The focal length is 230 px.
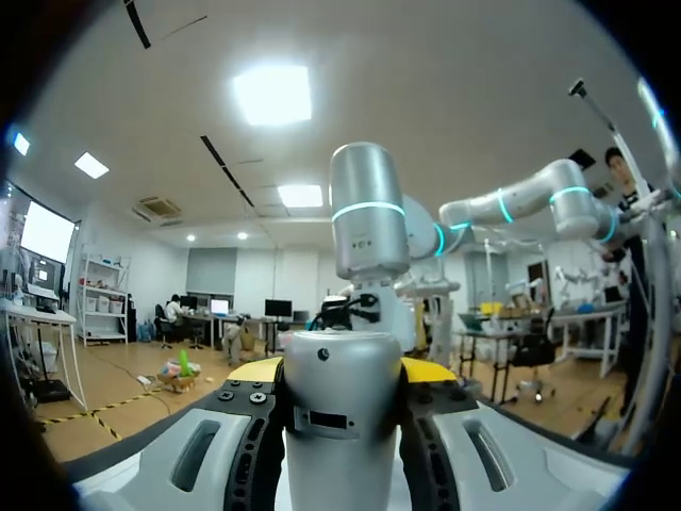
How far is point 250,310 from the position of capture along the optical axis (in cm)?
448.1

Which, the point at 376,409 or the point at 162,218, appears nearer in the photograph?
the point at 376,409

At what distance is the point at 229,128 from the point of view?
67.91 inches

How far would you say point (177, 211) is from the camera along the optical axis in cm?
322.6

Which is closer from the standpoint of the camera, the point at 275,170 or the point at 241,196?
the point at 275,170

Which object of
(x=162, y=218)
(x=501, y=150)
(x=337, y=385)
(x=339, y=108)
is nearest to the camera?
(x=337, y=385)

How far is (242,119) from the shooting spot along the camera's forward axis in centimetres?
165.3

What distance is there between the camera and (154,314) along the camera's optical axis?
3.660 meters

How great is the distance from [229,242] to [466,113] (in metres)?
4.909

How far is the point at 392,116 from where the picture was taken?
1.749 metres

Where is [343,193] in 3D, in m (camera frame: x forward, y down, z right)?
(0.280, -0.090, -0.003)

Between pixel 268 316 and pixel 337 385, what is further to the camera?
pixel 268 316

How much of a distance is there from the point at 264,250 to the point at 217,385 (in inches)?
127.85

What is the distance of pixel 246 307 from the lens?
448.1 centimetres

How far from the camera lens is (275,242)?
480.2 centimetres

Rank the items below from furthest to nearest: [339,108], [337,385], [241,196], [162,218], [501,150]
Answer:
[162,218] > [241,196] > [501,150] > [339,108] > [337,385]

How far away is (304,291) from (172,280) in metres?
3.355

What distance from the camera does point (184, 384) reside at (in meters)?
1.643

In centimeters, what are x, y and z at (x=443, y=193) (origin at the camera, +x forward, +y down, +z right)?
(303.6, -104.7, 145.3)

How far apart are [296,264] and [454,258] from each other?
3.687 meters

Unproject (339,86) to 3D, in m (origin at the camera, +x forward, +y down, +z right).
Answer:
(1.422, -1.436, -0.048)

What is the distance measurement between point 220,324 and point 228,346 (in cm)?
150.0

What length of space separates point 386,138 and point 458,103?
84.7 cm
